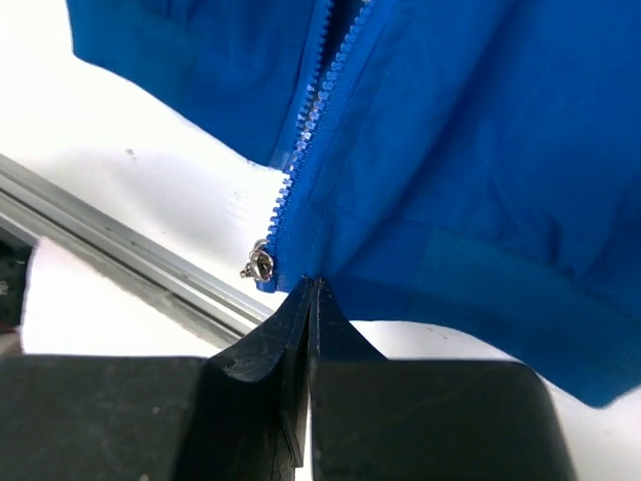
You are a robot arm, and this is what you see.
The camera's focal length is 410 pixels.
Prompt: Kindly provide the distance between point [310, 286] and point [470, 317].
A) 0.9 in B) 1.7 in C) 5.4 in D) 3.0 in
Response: D

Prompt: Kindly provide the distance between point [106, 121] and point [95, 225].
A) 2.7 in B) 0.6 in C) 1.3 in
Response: A

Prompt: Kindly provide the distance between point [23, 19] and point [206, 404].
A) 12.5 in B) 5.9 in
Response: A

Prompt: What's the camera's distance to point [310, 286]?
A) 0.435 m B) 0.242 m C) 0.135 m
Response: C

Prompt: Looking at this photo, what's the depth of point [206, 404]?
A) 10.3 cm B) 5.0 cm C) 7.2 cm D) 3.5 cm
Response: D

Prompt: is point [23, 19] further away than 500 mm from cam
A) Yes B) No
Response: B

